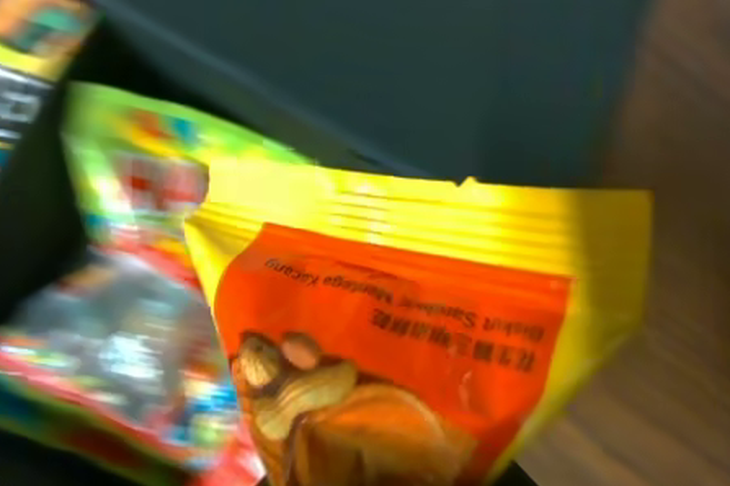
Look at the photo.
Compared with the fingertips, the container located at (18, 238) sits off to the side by 161 millimetres left.
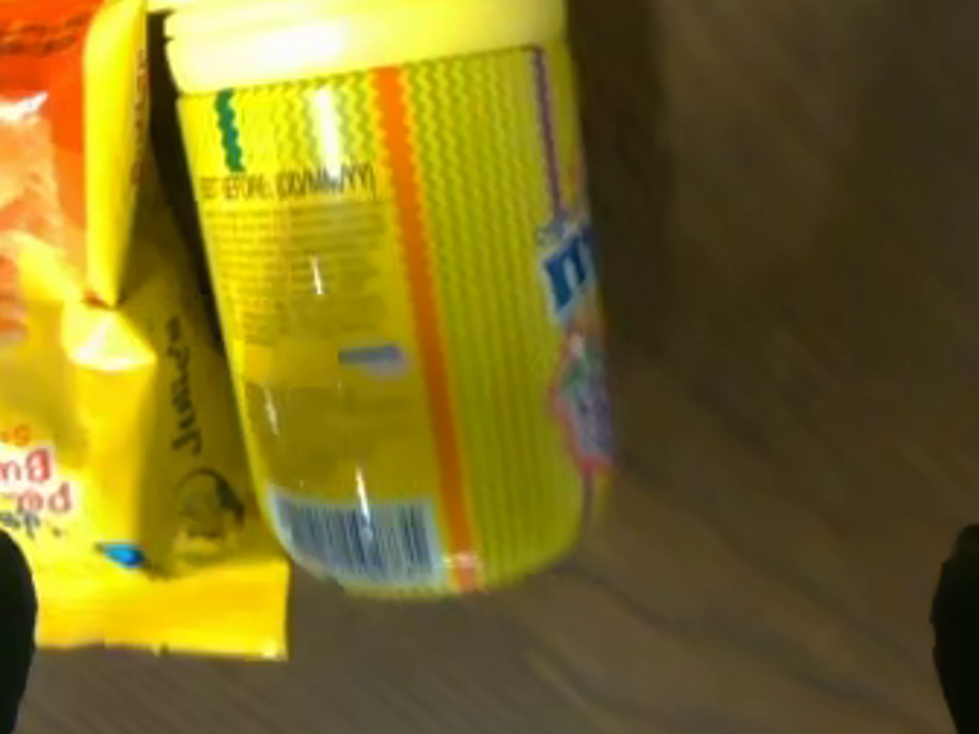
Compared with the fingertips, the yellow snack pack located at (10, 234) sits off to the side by 65 millimetres left.
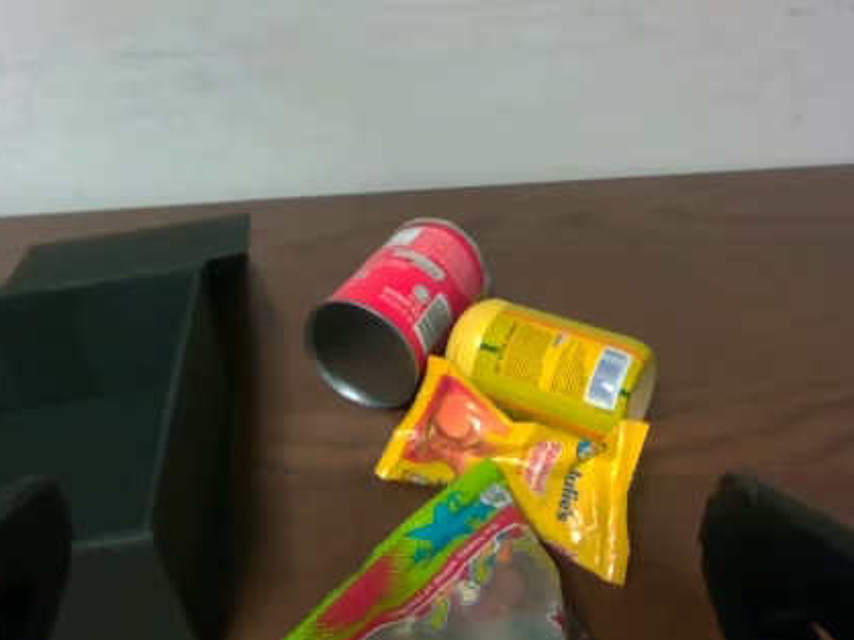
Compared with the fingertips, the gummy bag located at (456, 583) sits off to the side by 28 millimetres right.
